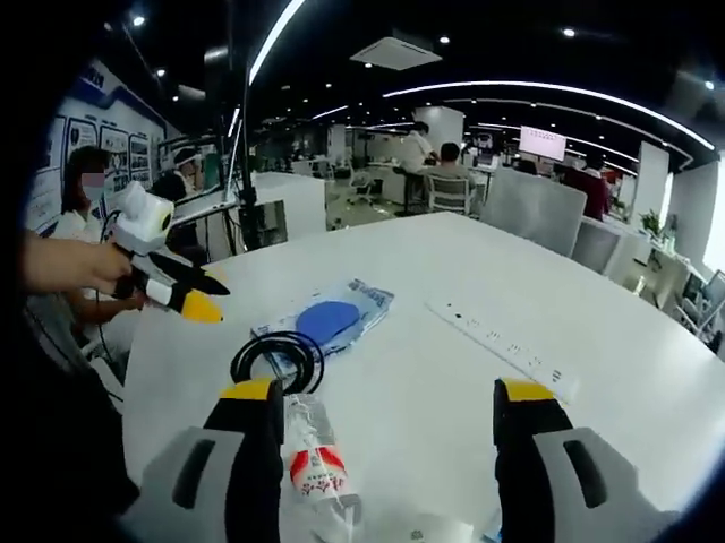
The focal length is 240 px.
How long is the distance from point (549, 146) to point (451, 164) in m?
1.319

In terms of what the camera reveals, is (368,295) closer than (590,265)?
Yes

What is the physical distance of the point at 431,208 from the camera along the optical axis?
272.7 centimetres

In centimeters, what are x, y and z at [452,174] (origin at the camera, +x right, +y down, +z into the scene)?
(73.8, -108.3, 234.6)

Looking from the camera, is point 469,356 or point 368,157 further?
point 368,157

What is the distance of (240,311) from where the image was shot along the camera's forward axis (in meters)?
0.390

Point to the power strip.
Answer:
(499,339)

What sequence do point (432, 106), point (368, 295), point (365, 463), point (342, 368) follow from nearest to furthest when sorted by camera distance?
point (365, 463), point (342, 368), point (368, 295), point (432, 106)

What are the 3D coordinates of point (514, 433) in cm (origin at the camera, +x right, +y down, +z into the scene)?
(4.6, 5.5, 6.1)

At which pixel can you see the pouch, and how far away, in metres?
(329, 322), 0.364 metres

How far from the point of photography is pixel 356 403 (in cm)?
25.7

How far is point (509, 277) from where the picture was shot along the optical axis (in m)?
0.540

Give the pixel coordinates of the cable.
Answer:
(278, 362)

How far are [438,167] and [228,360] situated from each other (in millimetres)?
2612

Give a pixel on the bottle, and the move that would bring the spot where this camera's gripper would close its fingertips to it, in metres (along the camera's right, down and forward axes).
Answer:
(317,470), offset (-0.063, 0.097, 0.010)

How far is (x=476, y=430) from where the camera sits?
0.221 meters

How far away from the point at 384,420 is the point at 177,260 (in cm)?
32.9

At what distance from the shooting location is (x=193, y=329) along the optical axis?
1.080 feet

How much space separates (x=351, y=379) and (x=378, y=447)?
101 mm

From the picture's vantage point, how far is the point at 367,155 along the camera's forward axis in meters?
5.181

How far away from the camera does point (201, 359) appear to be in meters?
0.279
